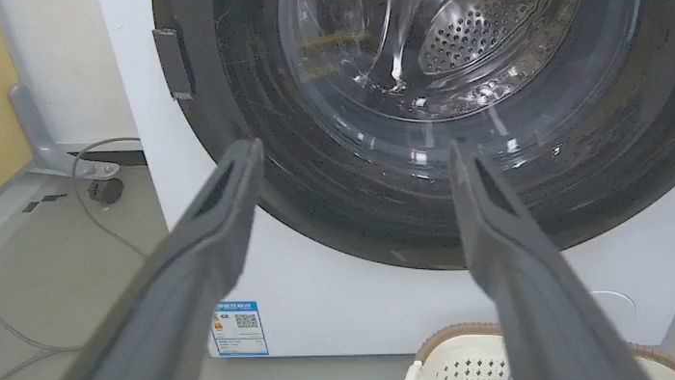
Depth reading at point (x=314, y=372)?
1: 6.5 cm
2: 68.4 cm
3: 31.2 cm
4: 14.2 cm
2
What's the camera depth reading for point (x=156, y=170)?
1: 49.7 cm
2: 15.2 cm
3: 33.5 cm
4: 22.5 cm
1
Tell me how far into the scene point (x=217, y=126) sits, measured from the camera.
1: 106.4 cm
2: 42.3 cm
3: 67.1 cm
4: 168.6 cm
2
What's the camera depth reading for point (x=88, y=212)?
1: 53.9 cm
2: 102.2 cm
2
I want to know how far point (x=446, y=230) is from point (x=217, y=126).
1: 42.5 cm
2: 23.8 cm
2
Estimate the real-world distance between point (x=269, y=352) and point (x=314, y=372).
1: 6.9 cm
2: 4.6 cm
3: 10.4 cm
1
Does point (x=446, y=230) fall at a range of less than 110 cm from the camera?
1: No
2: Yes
2
